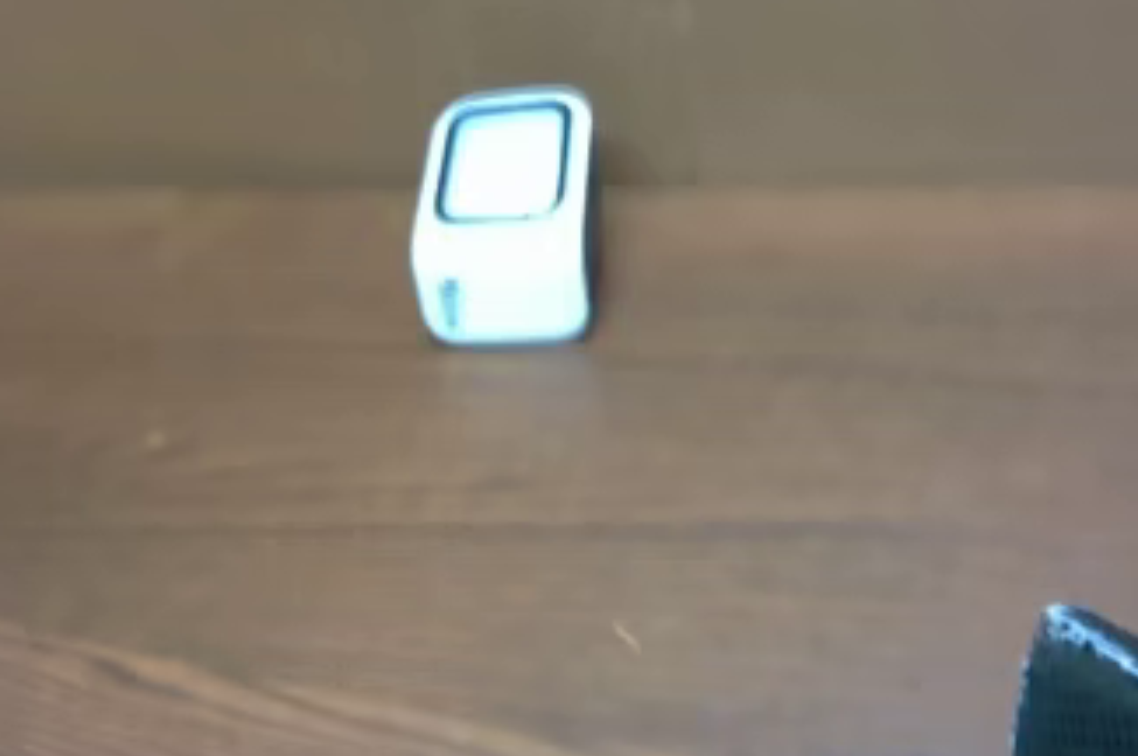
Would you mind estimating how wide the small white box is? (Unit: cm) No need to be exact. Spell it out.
Nine centimetres.

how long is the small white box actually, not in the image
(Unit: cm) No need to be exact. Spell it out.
Fourteen centimetres.

